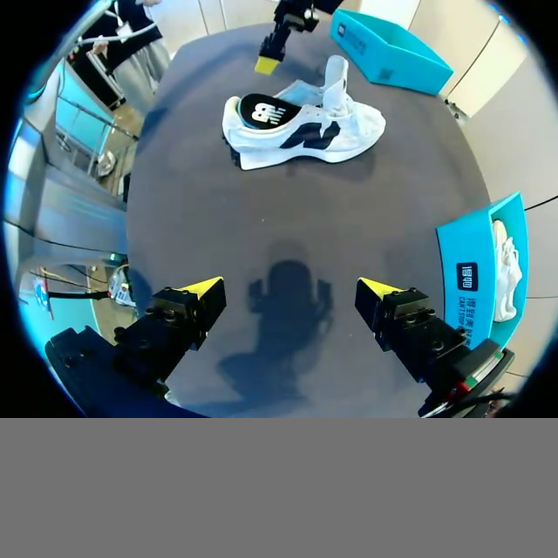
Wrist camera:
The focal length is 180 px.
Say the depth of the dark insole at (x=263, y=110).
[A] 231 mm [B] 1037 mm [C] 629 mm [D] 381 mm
[A] 231 mm

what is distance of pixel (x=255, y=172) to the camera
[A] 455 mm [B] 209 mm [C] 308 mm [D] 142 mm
[C] 308 mm

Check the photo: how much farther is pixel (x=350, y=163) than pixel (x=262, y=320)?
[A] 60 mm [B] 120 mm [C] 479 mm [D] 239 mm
[A] 60 mm

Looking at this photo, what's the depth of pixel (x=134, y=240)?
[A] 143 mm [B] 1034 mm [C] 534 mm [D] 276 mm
[D] 276 mm

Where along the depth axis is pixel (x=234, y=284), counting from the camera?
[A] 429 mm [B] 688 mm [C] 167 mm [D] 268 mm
[D] 268 mm

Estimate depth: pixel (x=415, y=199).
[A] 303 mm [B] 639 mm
[A] 303 mm

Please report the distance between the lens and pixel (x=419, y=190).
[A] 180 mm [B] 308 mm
[B] 308 mm

